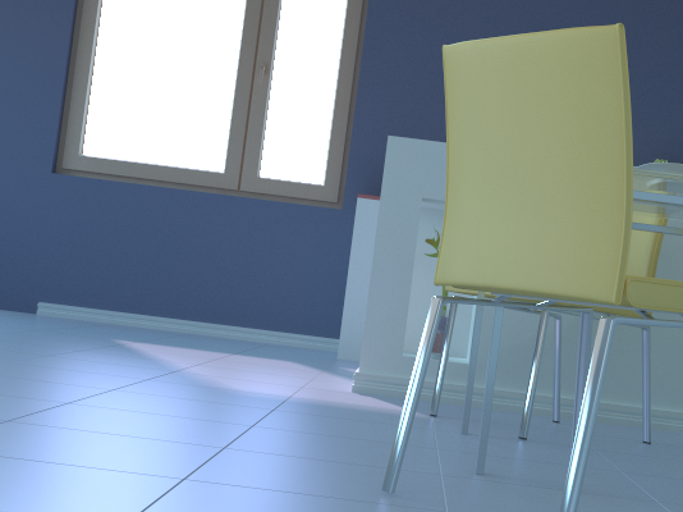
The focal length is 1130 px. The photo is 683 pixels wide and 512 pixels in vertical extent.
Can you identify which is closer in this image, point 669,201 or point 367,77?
point 669,201

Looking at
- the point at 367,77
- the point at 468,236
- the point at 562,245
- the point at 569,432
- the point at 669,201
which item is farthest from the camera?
the point at 367,77

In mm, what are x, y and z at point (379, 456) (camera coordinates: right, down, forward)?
(72, 381, 2153)

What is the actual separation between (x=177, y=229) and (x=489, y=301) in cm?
410

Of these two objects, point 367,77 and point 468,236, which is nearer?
point 468,236

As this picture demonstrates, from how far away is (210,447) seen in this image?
202 cm

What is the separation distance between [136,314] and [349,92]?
1.55 m

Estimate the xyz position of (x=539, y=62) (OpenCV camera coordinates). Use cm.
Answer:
(28, -27, 157)

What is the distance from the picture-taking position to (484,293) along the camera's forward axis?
106 inches

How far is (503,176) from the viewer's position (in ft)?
5.42

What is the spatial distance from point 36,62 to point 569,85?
476 cm

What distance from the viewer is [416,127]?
5724 mm

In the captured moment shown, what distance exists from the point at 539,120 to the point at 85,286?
4.50 meters

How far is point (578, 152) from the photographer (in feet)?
5.07

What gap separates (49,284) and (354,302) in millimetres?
1680

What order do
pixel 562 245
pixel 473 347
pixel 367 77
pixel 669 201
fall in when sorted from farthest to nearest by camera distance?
pixel 367 77 → pixel 473 347 → pixel 669 201 → pixel 562 245

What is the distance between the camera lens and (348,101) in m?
5.80

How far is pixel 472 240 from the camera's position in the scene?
1.70 metres

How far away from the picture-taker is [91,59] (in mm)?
5889

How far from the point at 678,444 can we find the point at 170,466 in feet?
5.73

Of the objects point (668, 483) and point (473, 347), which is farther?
point (473, 347)

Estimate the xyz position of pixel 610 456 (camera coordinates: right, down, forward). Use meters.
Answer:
(0.62, 0.46, 2.59)

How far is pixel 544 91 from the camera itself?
62.0 inches
